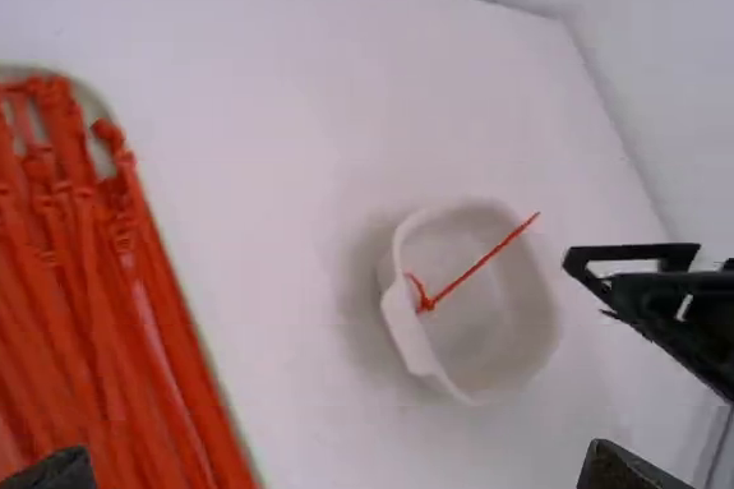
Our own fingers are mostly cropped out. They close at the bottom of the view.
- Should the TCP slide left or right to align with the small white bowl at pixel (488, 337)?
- right
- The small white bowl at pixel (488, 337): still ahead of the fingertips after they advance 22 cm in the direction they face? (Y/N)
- Y
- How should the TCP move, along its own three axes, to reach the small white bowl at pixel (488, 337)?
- right 12.9 cm, down 15.2 cm, forward 29.3 cm
